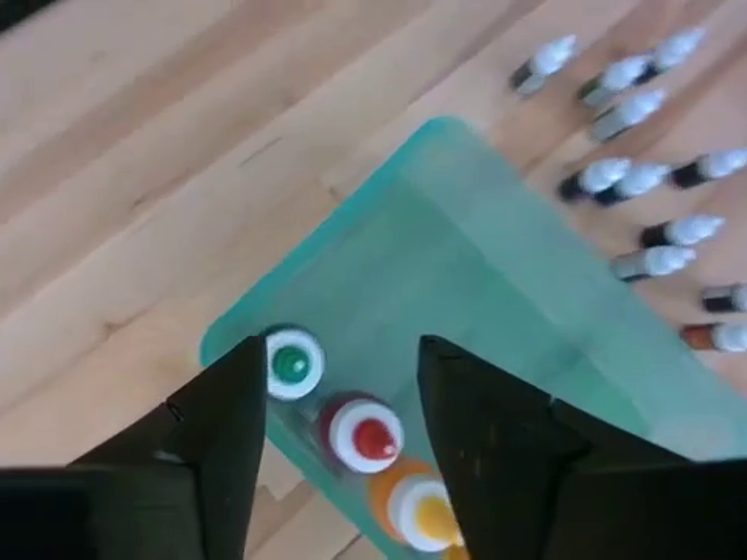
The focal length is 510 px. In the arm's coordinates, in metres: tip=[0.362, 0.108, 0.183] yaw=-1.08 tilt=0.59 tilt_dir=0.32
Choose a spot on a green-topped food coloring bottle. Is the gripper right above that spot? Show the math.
Green-topped food coloring bottle: at (291, 363)
Going straight down, the gripper lands at: (305, 376)
Offset right in the image ≈ -0.005 m
Offset up in the image ≈ 0.005 m
Image right, in the arm's axes = (cos(yaw), sin(yaw)) = (cos(-1.08), sin(-1.08)) = (0.471, -0.882)
Image up, in the arm's axes = (-sin(yaw), cos(yaw)) = (0.882, 0.471)
Move = offset right × image right + offset up × image up = -0.005 × (0.471, -0.882) + 0.005 × (0.882, 0.471) = (0.002, 0.007) m
Goal = tip + move = (0.362, 0.108) + (0.002, 0.007) = (0.364, 0.115) m
Distance to move = √(0.002² + 0.007²) = 0.007 m
Lined up (within 0.02 m)? 0.007 < 0.02, so yes
